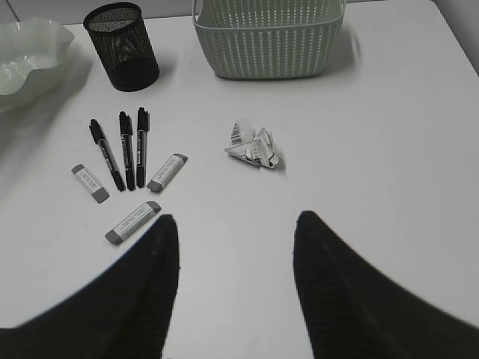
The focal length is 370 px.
What's the spacing between the jaw tips and the pens at (123, 149)? In inches, please. Roughly 14.5 inches
Looking at the image, how far left or right of the fingertips is the waste paper at (254, 146)? In inches, please. 1.0 inches right
How far ahead of your fingertips is the waste paper at (254, 146), counting only the way the gripper faces? In inches, please. Roughly 12.1 inches
